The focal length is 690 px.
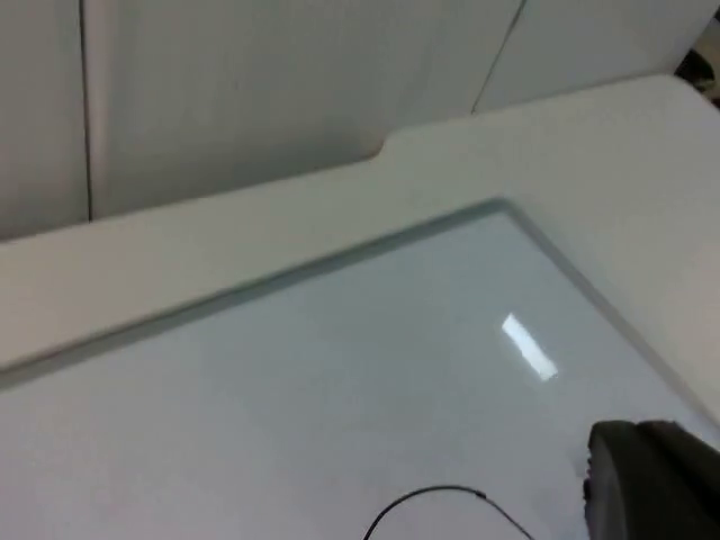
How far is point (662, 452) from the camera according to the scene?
0.338ft

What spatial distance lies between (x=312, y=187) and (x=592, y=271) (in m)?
0.260

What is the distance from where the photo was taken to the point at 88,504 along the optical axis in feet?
1.213

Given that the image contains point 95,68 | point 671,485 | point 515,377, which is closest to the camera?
point 671,485

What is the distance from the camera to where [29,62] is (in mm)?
411

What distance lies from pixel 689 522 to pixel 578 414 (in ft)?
1.442

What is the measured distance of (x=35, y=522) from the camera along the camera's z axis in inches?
14.07

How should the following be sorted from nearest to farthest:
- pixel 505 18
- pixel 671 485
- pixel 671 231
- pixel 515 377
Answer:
pixel 671 485
pixel 515 377
pixel 505 18
pixel 671 231

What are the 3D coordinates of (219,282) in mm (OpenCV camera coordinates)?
(-101, 1, 483)

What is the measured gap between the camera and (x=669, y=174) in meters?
0.759

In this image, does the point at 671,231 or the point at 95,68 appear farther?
the point at 671,231

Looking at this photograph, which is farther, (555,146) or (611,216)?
(555,146)

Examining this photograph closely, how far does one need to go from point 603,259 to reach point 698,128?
329 millimetres

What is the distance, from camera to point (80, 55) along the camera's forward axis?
42.7 cm

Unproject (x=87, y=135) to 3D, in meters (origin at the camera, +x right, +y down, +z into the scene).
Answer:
(-0.189, -0.100, 0.475)

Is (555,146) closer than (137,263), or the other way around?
(137,263)

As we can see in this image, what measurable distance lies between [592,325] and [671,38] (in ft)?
1.658

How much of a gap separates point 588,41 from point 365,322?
0.463 meters

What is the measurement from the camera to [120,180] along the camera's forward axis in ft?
1.724

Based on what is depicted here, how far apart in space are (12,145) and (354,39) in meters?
0.261

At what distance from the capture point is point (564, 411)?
19.73 inches

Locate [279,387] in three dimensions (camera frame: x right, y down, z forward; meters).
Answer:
(-0.055, 0.068, 0.444)

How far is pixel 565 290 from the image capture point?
1.907ft
